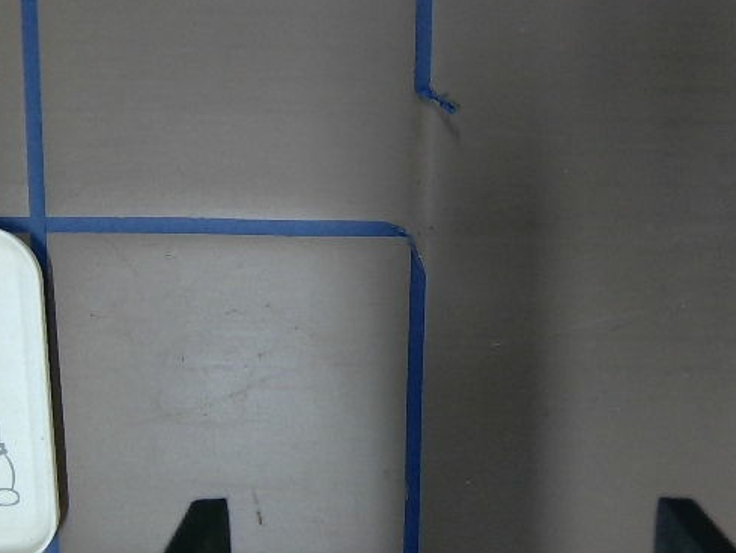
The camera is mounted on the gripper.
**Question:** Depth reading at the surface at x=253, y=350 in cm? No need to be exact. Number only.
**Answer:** 46

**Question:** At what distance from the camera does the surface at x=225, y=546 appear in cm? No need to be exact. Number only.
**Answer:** 14

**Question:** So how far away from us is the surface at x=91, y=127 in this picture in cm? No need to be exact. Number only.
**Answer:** 44

